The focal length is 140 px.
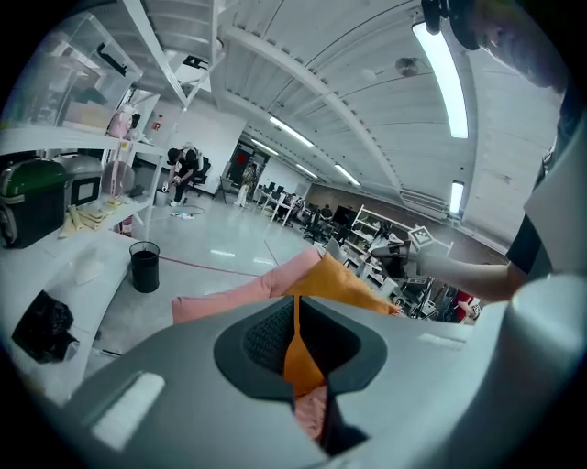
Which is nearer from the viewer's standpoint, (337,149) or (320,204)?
(337,149)

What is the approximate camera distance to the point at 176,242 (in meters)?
1.424

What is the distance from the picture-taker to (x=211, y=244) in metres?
1.807

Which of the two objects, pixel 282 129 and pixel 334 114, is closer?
pixel 334 114

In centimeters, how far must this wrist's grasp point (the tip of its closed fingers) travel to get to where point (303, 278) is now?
52.3

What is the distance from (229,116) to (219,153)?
3.974 ft

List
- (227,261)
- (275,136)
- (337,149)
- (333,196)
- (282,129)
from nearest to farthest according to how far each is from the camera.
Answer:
(227,261) → (282,129) → (337,149) → (275,136) → (333,196)

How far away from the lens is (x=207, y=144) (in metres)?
3.349

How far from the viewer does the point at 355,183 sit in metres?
4.229

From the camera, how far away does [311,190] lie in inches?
246.63

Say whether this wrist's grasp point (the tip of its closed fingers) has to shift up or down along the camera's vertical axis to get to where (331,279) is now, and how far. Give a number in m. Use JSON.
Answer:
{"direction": "down", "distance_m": 0.138}

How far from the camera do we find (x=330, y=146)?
3437 mm

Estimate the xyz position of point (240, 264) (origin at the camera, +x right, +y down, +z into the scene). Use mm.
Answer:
(-735, 465, 1747)

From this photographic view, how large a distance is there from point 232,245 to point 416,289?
3.999 meters

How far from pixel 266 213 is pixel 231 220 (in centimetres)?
207.0

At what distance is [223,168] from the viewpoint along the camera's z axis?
12.793 feet

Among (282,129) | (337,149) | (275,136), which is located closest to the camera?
(282,129)

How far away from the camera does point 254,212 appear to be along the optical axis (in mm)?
4488

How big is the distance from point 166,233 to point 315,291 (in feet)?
6.677

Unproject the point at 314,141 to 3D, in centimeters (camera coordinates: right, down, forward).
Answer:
(53.3, -257.6, 362.6)

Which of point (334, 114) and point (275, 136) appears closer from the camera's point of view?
point (334, 114)

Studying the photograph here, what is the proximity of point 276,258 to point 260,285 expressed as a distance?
1789 mm

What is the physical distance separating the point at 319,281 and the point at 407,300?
3.551 meters

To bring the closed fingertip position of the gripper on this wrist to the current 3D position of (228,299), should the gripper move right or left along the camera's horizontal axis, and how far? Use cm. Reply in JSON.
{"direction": "left", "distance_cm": 27.7}

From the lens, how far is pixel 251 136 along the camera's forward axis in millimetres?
4345

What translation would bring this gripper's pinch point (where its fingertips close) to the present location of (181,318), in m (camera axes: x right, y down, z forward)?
(-0.407, 0.257, 0.240)

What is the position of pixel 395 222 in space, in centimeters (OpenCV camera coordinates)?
(288.4, -21.5, 349.6)
